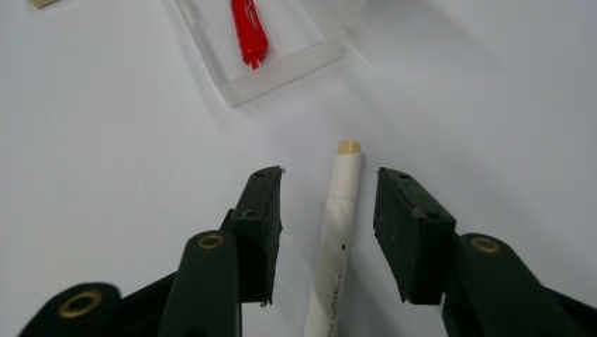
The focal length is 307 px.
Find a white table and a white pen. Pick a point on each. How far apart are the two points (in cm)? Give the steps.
White table: at (106, 174), depth: about 16.0 cm
White pen: at (335, 232), depth: about 13.0 cm
Gap across the image: about 12.0 cm
Depth gap = 16.0 - 13.0 = 3.0 cm
Total distance = sqrt(gap across the image^2 + depth gap^2) = sqrt(12.0^2 + 3.0^2) = 12.4 cm
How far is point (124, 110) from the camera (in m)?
0.175
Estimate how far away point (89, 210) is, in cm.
15.4
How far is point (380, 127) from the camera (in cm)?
15.4
